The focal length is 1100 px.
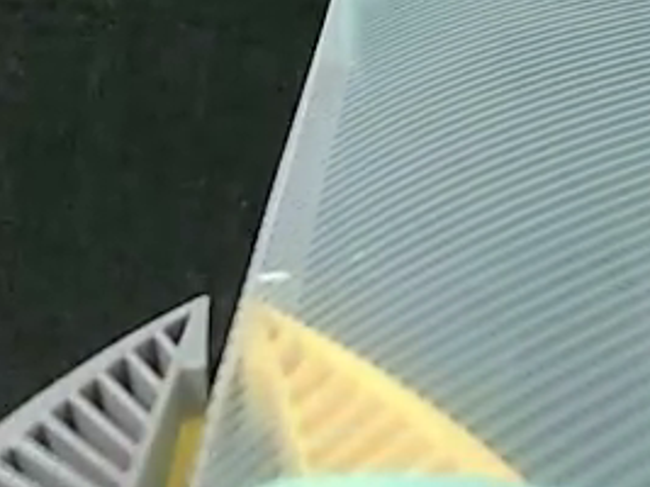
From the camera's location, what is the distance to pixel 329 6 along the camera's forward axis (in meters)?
0.228

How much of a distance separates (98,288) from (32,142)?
3.5cm

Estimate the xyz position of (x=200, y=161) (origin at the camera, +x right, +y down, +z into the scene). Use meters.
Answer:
(-0.027, -0.017, 0.236)

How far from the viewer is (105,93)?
0.773ft

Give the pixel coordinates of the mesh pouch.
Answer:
(648,198)

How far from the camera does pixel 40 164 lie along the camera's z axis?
0.777 feet

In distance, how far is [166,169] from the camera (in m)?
0.236

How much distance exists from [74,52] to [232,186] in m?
0.045

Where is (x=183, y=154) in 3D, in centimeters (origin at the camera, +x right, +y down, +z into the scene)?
(-3.0, -1.9, 23.6)

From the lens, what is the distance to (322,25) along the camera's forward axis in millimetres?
233

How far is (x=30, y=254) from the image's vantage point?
23.8 centimetres

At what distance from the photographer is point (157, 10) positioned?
23.4 cm

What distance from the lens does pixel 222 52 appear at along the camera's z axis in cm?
23.4
